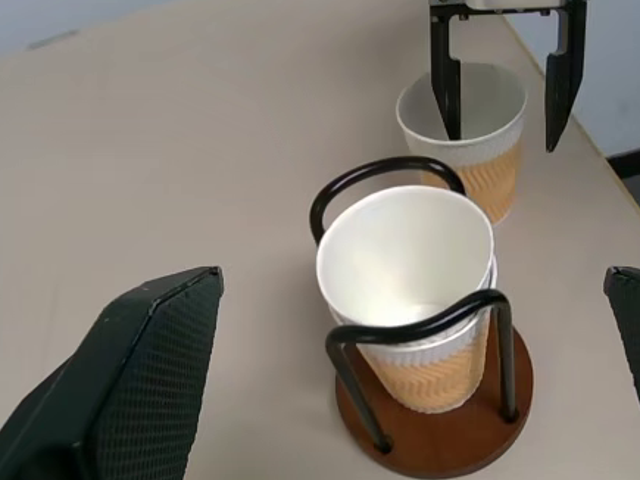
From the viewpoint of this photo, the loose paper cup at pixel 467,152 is 31.6 cm away.
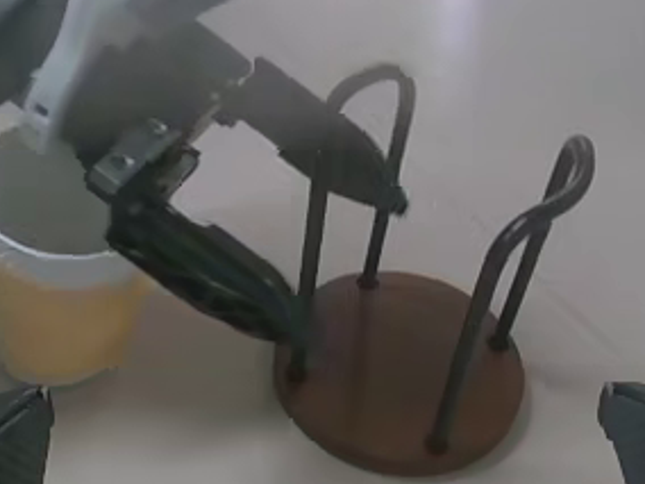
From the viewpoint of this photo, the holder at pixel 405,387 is 37.5 cm away.
